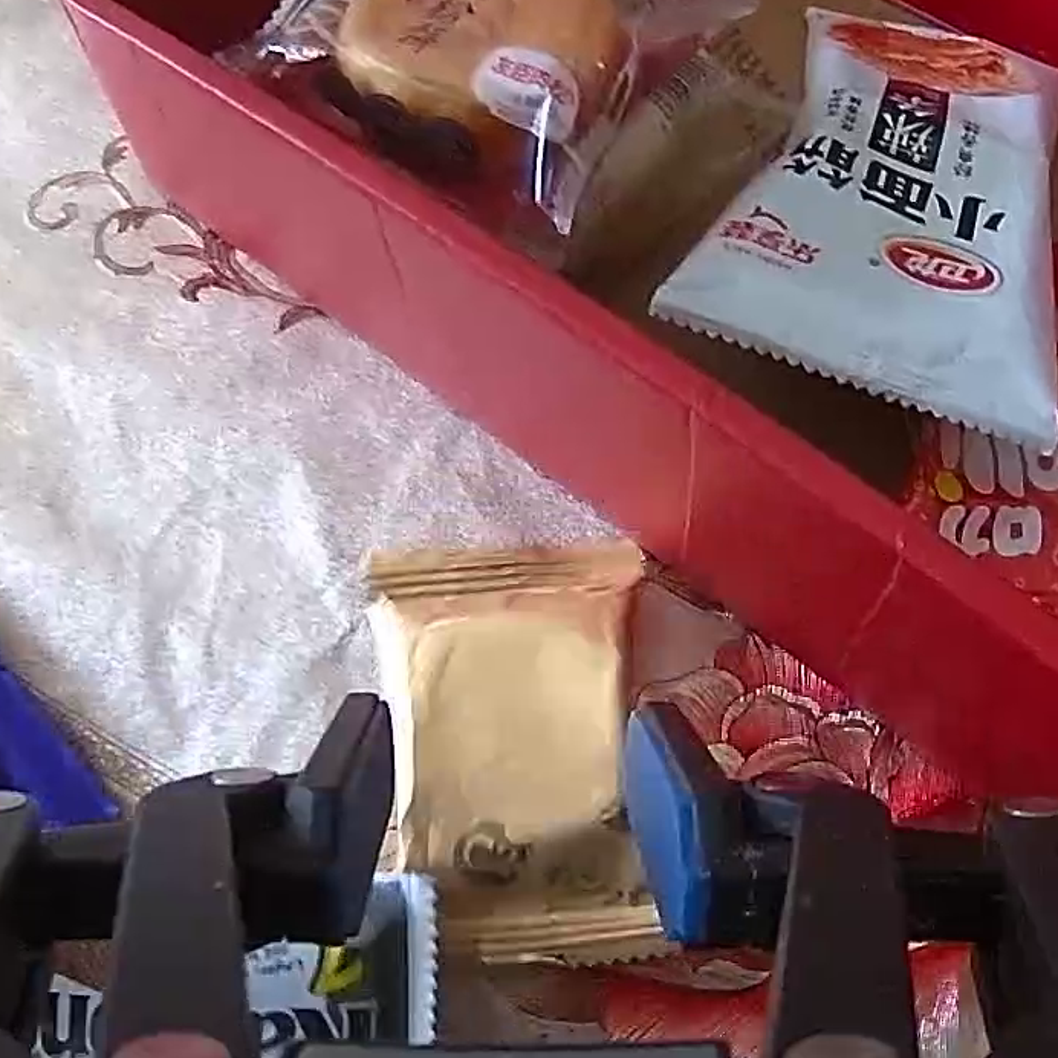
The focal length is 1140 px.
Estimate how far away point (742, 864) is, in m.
0.09
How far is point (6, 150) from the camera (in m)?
0.29
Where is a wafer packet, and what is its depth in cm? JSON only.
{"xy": [497, 652], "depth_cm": 14.8}
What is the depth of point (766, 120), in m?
0.25
